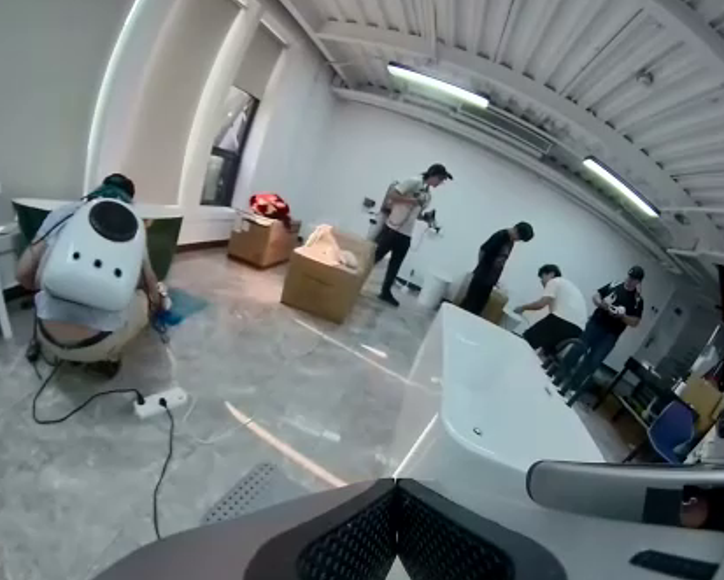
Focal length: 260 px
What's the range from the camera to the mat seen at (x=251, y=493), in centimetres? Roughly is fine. Approximately 75 centimeters.
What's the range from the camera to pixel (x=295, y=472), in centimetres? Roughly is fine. Approximately 89 centimeters.
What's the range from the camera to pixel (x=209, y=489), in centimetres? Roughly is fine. Approximately 70 centimeters.
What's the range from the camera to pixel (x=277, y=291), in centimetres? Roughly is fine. Approximately 253 centimeters.
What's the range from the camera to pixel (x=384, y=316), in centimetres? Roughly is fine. Approximately 287 centimeters.
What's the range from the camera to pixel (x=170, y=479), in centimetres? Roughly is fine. Approximately 68 centimeters.
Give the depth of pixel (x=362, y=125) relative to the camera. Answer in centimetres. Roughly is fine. Approximately 420 centimeters.
